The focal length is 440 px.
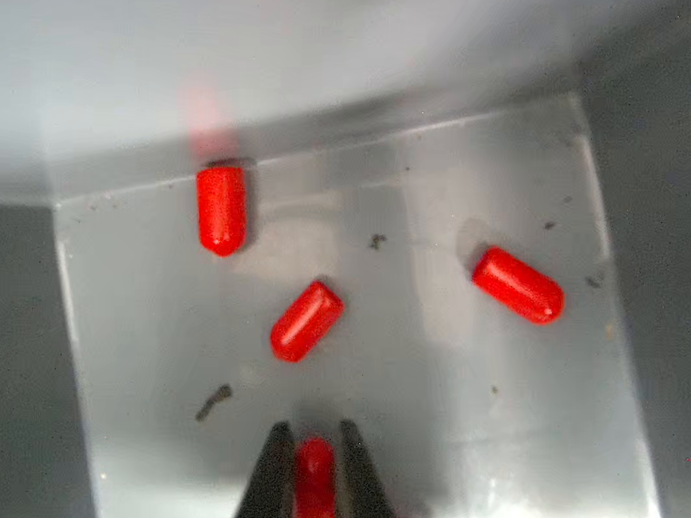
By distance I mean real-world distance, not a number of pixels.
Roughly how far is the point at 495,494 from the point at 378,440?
2.9 cm

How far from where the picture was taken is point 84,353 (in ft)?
0.364

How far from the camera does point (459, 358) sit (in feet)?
0.358

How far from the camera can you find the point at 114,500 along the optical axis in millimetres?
114

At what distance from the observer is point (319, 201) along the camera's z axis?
0.351 feet

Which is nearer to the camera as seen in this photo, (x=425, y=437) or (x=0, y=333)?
(x=0, y=333)

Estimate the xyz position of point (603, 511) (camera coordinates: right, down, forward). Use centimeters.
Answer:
(5.7, 5.2, 11.0)

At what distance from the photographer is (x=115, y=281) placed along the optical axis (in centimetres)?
10.9

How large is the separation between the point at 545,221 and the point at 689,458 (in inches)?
1.91

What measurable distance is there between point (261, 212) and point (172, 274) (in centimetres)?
2.7

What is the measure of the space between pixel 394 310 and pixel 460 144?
40 mm

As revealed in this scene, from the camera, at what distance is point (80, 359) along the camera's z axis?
11.1cm

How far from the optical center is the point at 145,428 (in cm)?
11.2

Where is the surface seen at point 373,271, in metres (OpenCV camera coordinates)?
(0.006, 0.002, 0.108)

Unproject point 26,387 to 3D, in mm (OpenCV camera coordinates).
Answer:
(-71, 26, 96)

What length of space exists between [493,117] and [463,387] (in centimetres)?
6.0

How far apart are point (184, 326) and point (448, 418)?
0.220ft

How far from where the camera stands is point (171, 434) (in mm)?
112

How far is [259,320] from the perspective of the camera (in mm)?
109

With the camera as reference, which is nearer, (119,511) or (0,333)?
(0,333)
